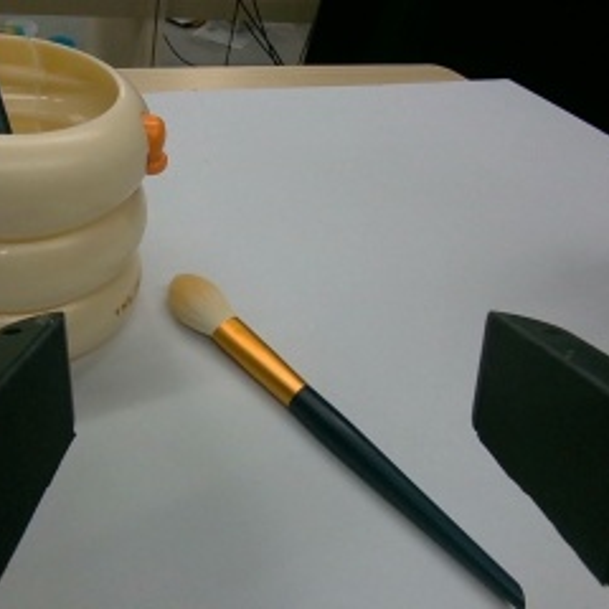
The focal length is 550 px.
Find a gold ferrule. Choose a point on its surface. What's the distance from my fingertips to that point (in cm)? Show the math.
Where the fingertips would meet: pixel (277, 341), depth ≈ 11.4 cm
Gold ferrule: pixel (237, 338), depth ≈ 24.0 cm
Forward = object depth − fingertip depth = 24.0 − 11.4 = 12.6 cm
Right of the fingertips ≈ -0.7 cm
Down from the fingertips ≈ 0.7 cm
Straight-line distance = √(forward² + right² + down²) = √(12.6² + (-0.7)² + 0.7²) = 12.6 cm
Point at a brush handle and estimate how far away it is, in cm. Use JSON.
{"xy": [333, 430], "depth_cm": 21.5}
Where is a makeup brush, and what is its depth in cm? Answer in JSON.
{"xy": [199, 305], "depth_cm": 24.7}
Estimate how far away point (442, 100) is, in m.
0.539
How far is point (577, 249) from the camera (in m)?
0.372
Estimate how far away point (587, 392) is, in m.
0.075
